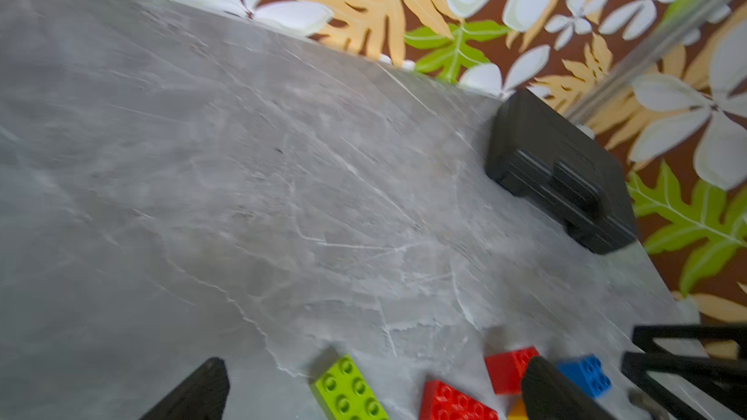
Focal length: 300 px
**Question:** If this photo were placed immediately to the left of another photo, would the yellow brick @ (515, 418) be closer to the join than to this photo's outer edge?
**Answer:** yes

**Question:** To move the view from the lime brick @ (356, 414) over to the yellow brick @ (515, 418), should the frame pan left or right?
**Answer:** right

